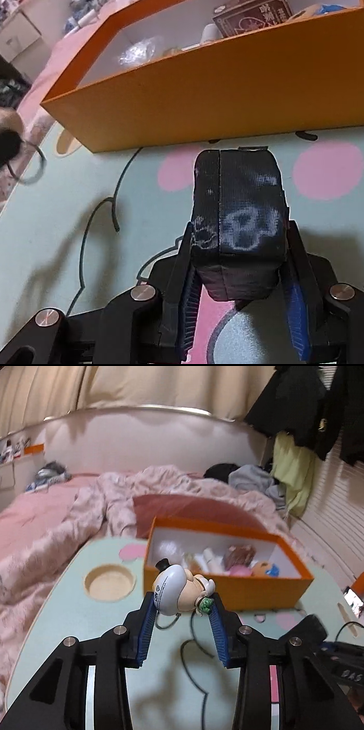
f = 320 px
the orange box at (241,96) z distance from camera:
15.3 cm.
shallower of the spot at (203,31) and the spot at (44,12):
The spot at (203,31).
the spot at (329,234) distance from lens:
12.5 cm.
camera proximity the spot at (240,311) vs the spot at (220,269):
The spot at (220,269).
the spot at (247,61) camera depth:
13.1 cm.
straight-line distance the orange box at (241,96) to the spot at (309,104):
3.4 cm.
